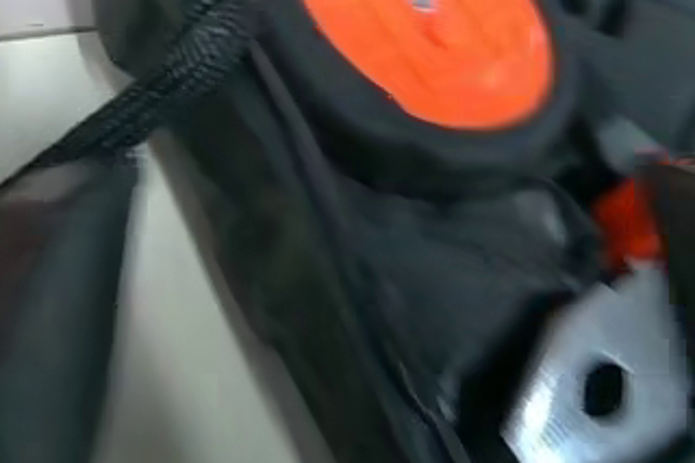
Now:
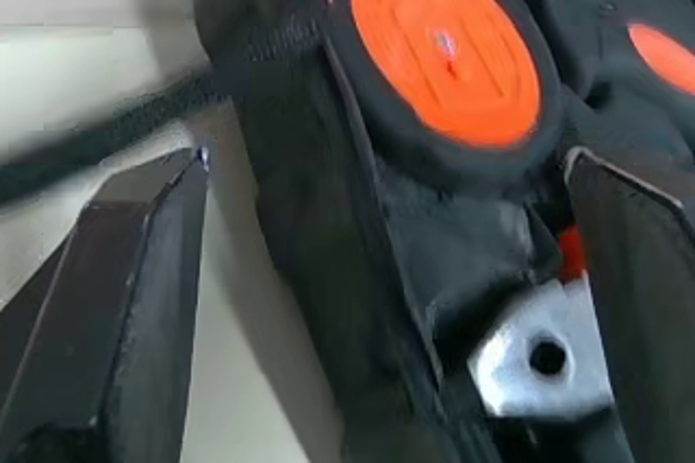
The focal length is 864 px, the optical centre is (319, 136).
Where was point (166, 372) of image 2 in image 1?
on the gripper
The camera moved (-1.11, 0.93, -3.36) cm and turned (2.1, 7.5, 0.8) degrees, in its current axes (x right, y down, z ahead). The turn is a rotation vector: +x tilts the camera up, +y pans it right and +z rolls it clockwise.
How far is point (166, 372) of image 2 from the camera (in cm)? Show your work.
In image 1: it moves with the camera, so can't triangulate
Depth ≈ 8.4 cm
